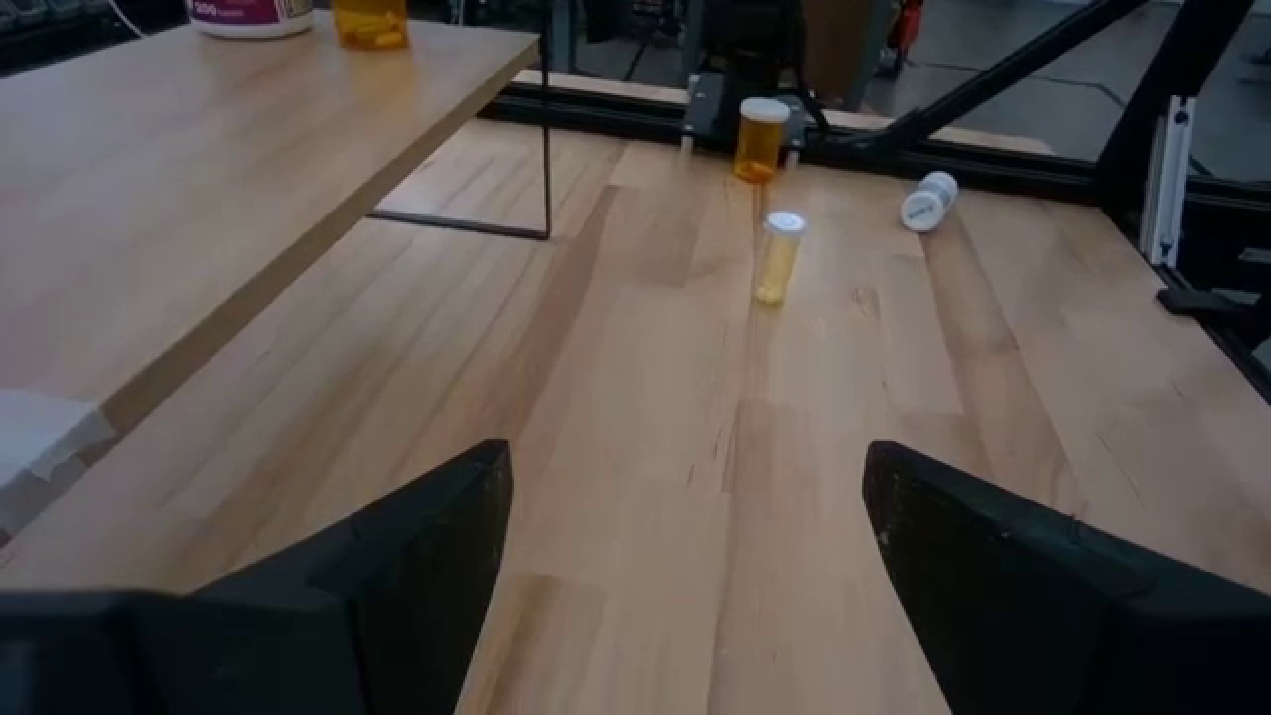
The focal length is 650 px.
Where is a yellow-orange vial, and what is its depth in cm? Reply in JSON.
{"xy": [765, 116], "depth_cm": 58.8}
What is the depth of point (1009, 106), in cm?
305.4
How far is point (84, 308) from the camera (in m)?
0.166
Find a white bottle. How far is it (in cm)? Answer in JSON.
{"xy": [924, 207], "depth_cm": 56.0}
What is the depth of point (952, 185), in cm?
57.2
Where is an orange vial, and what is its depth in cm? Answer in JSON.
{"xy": [382, 36], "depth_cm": 35.7}
